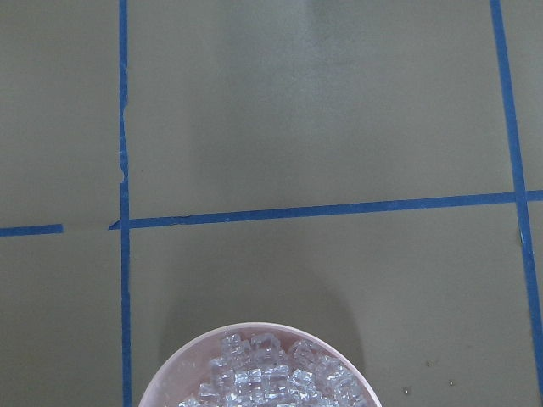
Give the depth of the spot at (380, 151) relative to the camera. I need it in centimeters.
40.3 cm.

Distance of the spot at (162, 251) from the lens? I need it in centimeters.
41.9 cm.

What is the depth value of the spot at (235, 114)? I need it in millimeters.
425 mm.

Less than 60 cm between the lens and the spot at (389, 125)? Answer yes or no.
Yes.

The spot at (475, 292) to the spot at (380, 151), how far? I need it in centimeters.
16.5 cm.

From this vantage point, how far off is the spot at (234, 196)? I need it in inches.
16.4 in.

